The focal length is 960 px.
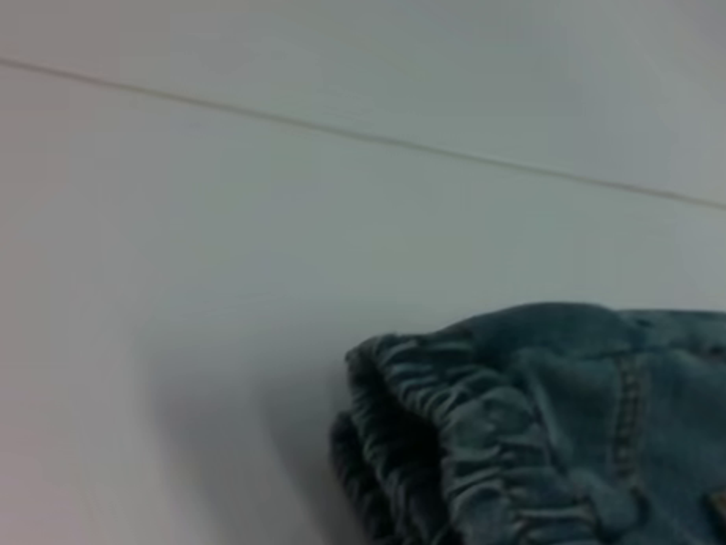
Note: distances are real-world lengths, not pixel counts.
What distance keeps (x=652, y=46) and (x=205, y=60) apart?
16.83 inches

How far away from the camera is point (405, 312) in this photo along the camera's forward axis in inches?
13.65

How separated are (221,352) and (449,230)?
143mm

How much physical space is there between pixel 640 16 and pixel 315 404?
1.918ft

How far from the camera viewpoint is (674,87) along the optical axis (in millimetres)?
678

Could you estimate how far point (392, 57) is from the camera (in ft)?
1.66

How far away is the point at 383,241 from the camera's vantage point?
14.74 inches

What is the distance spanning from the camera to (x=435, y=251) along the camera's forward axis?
386 mm

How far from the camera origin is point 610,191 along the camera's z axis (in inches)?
19.79

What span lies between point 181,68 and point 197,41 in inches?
1.14

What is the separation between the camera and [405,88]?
19.08 inches

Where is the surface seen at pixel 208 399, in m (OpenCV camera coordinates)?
(-0.044, 0.036, 0.275)

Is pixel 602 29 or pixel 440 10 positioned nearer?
pixel 440 10

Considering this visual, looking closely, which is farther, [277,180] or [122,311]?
[277,180]

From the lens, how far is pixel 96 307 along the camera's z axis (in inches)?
11.15

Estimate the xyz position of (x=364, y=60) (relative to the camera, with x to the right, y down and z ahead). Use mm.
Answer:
(1, -108, 489)

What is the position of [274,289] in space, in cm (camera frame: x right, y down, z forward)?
(-3.0, 0.6, 32.4)

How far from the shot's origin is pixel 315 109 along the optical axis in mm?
429

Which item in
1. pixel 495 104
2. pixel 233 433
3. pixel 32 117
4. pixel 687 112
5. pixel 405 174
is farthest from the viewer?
pixel 687 112

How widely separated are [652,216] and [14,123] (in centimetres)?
32.2

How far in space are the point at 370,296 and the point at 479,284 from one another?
0.190 feet

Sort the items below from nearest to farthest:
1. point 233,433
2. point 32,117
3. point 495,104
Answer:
point 233,433 < point 32,117 < point 495,104

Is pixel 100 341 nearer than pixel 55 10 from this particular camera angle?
Yes
